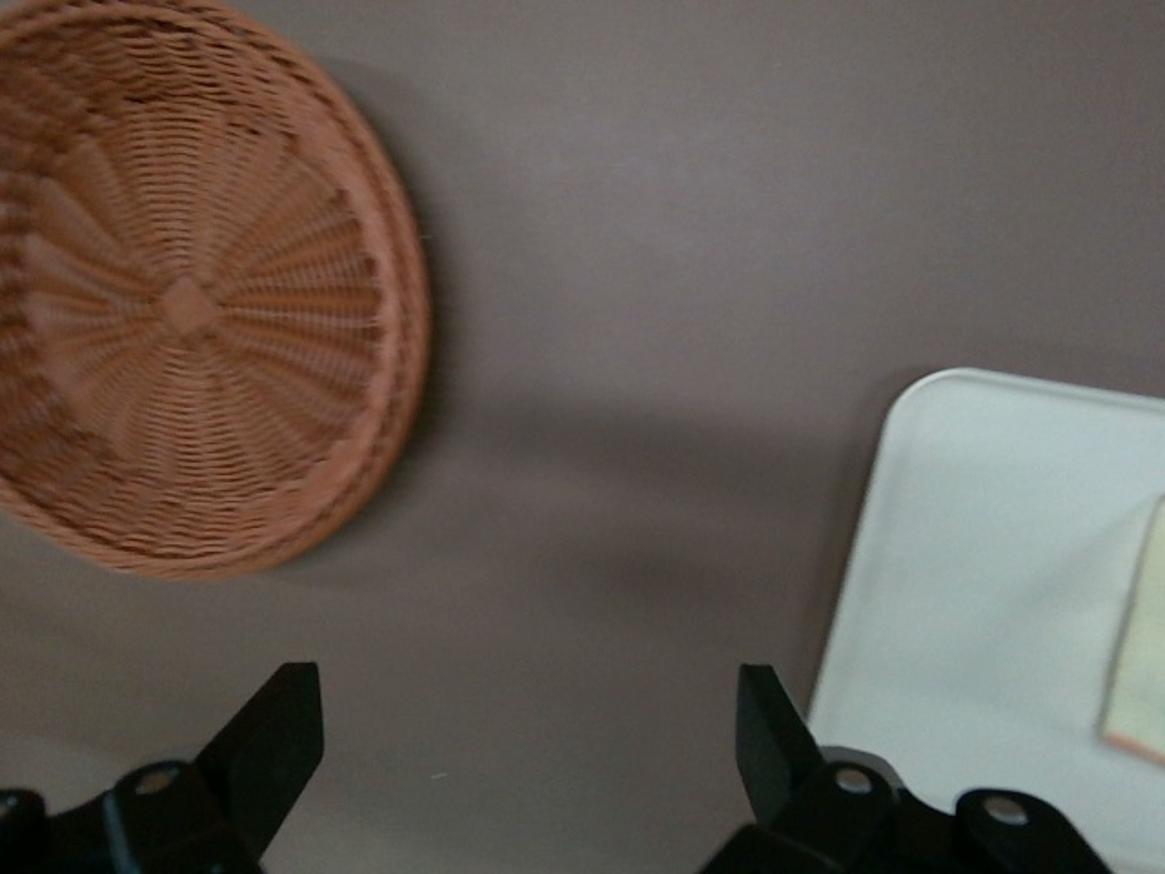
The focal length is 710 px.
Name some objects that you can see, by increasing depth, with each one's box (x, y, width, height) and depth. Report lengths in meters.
1. white plastic tray: [810, 370, 355, 504], 0.379 m
2. brown wicker basket: [0, 0, 430, 579], 0.391 m

